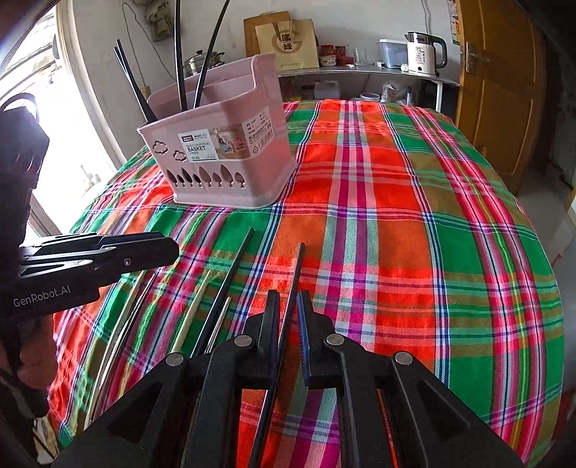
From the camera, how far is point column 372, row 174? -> 215 millimeters
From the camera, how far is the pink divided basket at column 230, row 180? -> 206 millimeters
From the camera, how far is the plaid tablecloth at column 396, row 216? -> 171 millimeters
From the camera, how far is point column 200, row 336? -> 136 millimeters
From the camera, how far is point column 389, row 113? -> 342 millimeters
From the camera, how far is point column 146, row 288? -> 172 millimeters
